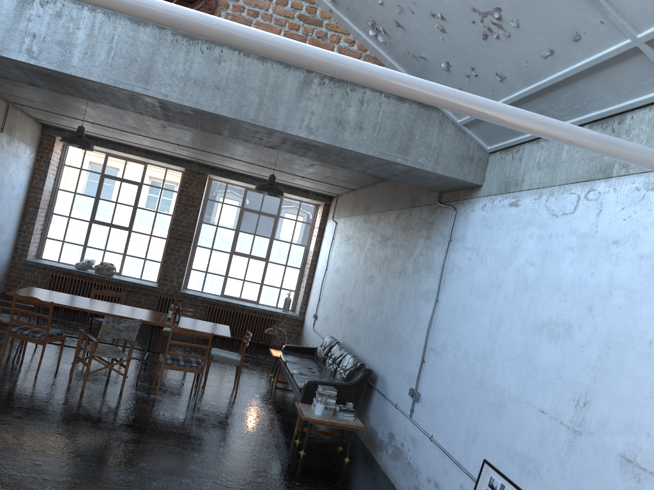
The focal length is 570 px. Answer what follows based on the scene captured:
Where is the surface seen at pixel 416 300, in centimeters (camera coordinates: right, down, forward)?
(111, 69, 699)

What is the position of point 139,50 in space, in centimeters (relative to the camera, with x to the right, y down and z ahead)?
(-173, -180, 523)

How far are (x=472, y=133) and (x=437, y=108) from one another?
17.5 inches

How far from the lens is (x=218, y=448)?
626 centimetres

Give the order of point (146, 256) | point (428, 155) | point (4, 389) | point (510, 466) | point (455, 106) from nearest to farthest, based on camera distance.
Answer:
point (455, 106), point (510, 466), point (428, 155), point (4, 389), point (146, 256)

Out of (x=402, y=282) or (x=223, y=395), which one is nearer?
(x=402, y=282)

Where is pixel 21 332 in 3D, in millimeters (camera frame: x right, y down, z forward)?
(-4007, 1151, 7426)

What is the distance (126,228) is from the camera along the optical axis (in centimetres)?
1392

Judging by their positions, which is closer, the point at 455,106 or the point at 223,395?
the point at 455,106

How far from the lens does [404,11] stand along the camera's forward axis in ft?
15.6

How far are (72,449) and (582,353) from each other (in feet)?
15.1

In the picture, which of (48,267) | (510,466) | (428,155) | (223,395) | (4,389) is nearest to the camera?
(510,466)

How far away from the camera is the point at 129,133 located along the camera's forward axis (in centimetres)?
1103

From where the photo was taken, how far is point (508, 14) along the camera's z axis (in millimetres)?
3941

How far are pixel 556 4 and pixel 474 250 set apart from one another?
270 centimetres

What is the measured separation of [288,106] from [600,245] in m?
3.08

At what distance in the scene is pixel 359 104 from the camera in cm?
564

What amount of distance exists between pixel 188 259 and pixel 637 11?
1156 centimetres

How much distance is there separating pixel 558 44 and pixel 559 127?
1.65m

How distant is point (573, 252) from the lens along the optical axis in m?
4.17

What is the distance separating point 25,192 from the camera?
41.4ft

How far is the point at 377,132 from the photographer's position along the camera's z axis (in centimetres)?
568

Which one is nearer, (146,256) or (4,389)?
(4,389)
